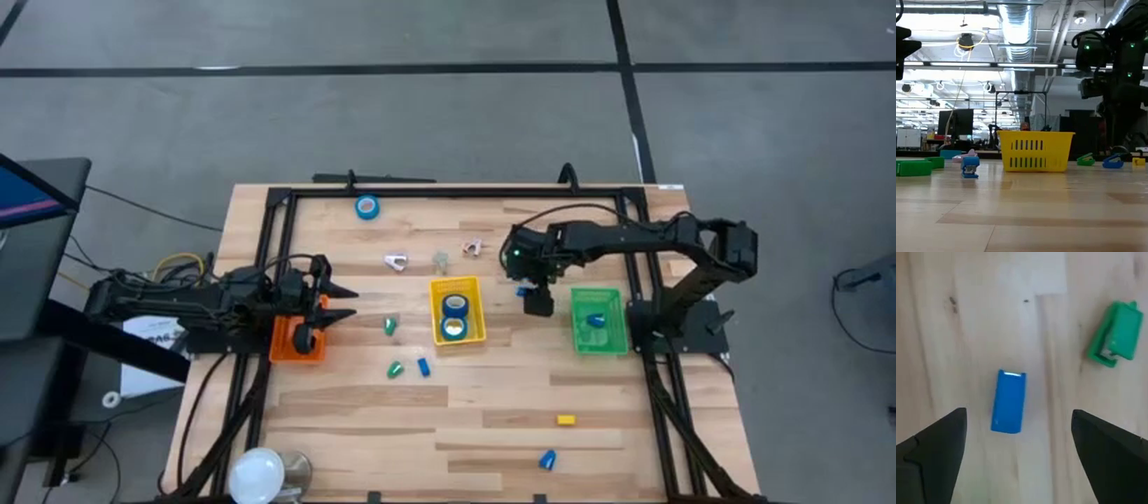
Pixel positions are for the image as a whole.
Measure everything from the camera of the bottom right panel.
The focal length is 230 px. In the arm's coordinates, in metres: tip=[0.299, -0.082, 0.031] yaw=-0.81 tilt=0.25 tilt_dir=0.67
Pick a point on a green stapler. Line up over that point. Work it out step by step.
Green stapler: pixel (1116, 335)
Going straight down, the gripper lands at: (1015, 406)
Gap right in the picture ≈ 0.055 m
Gap up in the picture ≈ 0.040 m
Picture right, in the arm's axes = (cos(yaw), sin(yaw)) = (cos(-0.81), sin(-0.81)) = (0.689, -0.724)
Picture up, in the arm's axes = (-sin(yaw), cos(yaw)) = (0.724, 0.689)
Move = gap right × picture right + gap up × picture up = 0.055 × (0.689, -0.724) + 0.040 × (0.724, 0.689) = (0.067, -0.012) m
New position = tip + move = (0.299, -0.082) + (0.067, -0.012) = (0.366, -0.094) m
Length of the move = √(0.067² + (-0.012)²) = 0.068 m
Lined up to begin with (within 0.02 m)? 0.068 ≥ 0.02, so no
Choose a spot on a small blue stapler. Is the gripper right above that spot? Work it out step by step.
Small blue stapler: pixel (1008, 400)
Going straight down, the gripper lands at: (1015, 406)
Gap right in the picture ≈ -0.004 m
Gap up in the picture ≈ 0.002 m
Picture right, in the arm's axes = (cos(yaw), sin(yaw)) = (cos(-0.81), sin(-0.81)) = (0.689, -0.724)
Picture up, in the arm's axes = (-sin(yaw), cos(yaw)) = (0.724, 0.689)
Move = gap right × picture right + gap up × picture up = -0.004 × (0.689, -0.724) + 0.002 × (0.724, 0.689) = (-0.001, 0.004) m
New position = tip + move = (0.299, -0.082) + (-0.001, 0.004) = (0.298, -0.078) m
Length of the move = √((-0.001)² + 0.004²) = 0.004 m
Lined up (within 0.02 m)? 0.004 < 0.02, so yes
